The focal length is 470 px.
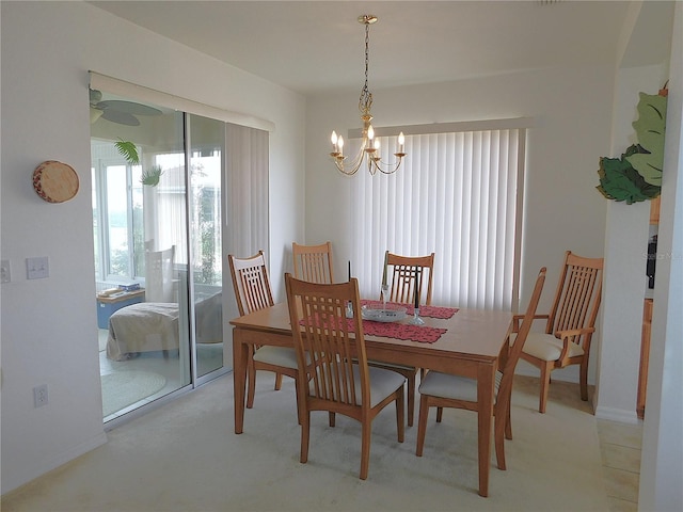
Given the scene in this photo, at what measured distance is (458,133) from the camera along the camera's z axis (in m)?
4.14

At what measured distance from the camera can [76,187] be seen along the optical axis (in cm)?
257

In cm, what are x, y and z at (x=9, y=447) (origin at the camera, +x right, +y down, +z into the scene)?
(-167, 96, 234)

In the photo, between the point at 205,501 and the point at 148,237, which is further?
the point at 148,237

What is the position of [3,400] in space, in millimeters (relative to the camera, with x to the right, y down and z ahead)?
(-1680, 719, 2314)

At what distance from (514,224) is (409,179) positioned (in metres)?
1.03

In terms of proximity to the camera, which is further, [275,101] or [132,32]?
[275,101]

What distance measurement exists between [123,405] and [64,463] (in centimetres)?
59

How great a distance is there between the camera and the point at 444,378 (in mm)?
2566

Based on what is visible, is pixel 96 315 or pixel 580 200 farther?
pixel 580 200

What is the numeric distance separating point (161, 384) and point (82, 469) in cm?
95

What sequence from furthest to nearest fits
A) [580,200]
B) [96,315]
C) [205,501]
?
[580,200] → [96,315] → [205,501]

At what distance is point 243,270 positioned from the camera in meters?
3.31

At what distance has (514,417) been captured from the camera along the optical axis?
10.5 ft

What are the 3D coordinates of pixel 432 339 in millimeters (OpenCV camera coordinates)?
(483, 443, 2461)

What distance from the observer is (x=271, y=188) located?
4.36m

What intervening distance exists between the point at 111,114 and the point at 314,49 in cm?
144

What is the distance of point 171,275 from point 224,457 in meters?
1.42

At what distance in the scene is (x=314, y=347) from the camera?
247 centimetres

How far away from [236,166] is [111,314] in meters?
1.53

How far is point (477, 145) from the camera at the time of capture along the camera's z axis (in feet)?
13.4

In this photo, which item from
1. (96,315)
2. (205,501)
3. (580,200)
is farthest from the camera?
(580,200)

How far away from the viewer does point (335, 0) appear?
253 centimetres
